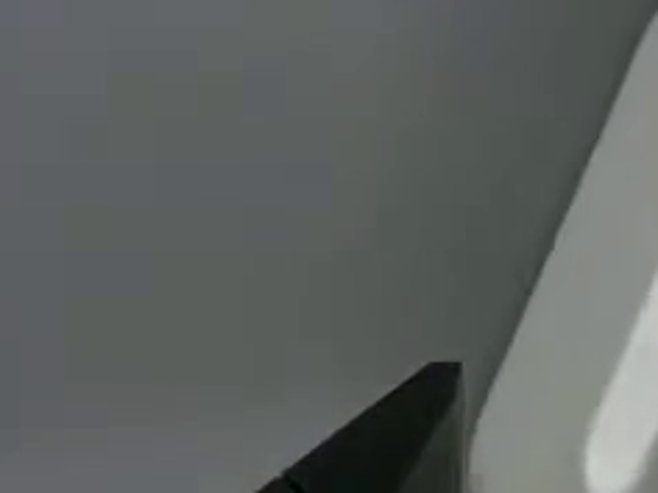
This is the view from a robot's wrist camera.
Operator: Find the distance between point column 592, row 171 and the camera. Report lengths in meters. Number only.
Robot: 0.155
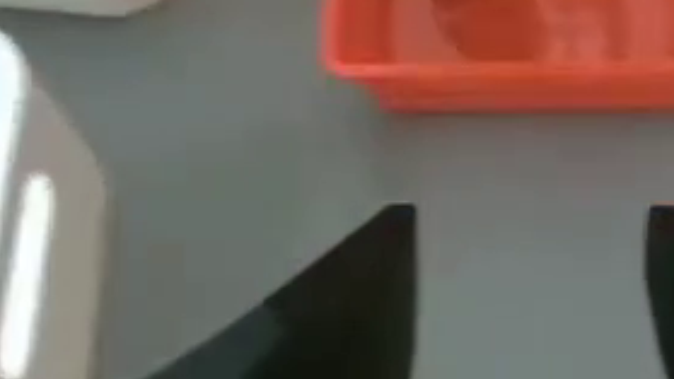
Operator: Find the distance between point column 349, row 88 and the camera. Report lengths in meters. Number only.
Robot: 0.316
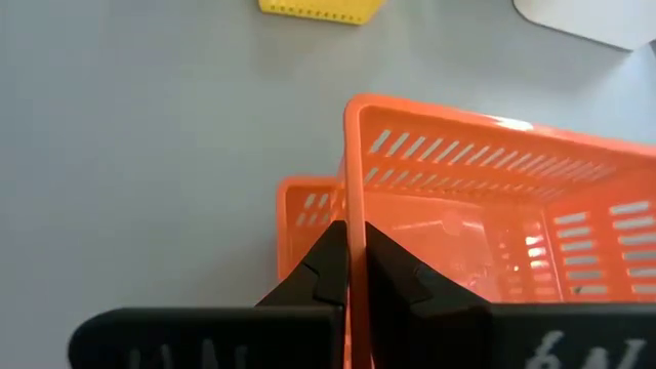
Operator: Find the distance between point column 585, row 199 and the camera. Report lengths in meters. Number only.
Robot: 0.182
